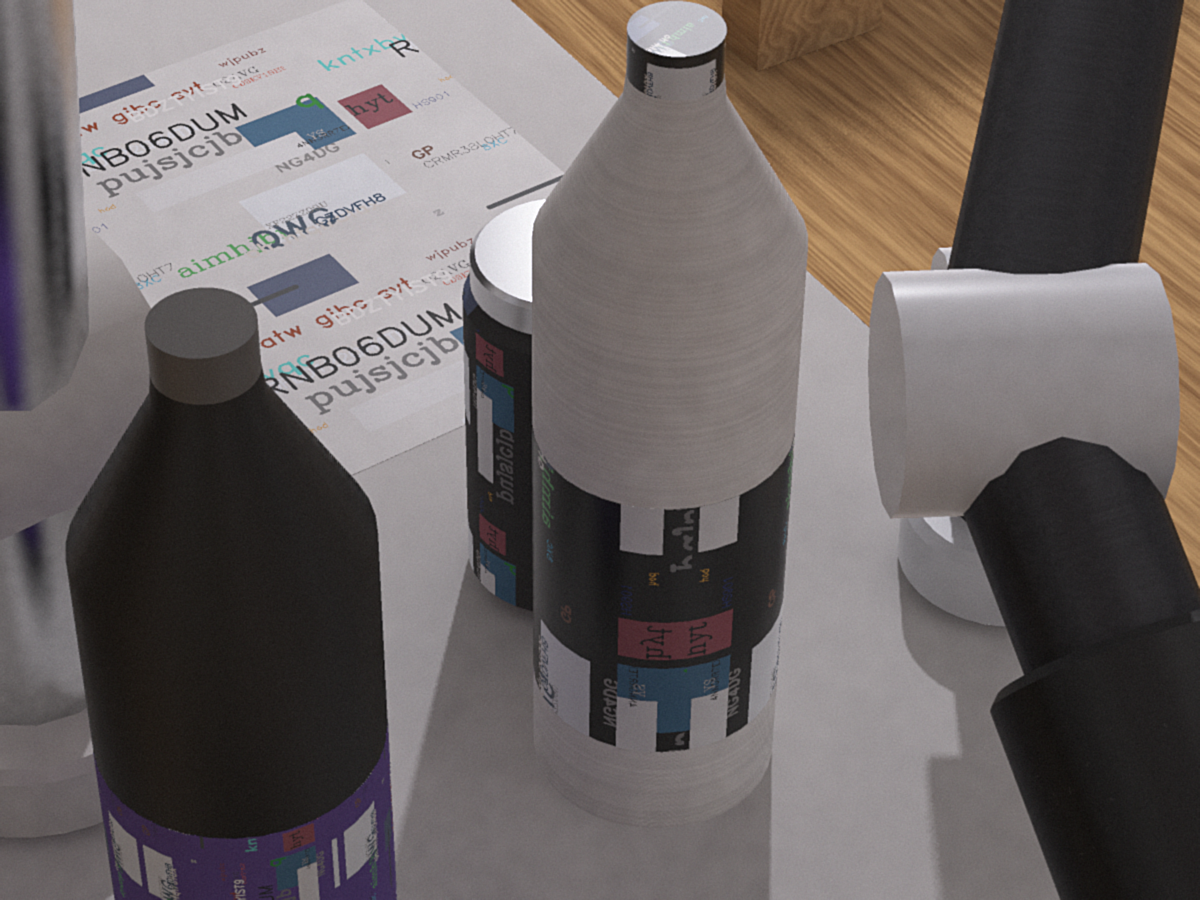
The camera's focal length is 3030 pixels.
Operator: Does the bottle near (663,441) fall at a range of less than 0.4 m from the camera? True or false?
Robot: False.
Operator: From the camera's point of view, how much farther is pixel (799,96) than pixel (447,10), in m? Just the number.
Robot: 1.20
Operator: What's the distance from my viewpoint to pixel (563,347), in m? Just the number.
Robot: 0.96
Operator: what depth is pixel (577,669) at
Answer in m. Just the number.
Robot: 1.05
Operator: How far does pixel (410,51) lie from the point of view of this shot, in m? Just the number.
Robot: 1.45
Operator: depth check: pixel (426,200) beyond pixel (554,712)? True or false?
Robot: True.
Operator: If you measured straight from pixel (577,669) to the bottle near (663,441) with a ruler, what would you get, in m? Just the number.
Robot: 0.12
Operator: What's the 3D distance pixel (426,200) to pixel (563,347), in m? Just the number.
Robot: 0.42
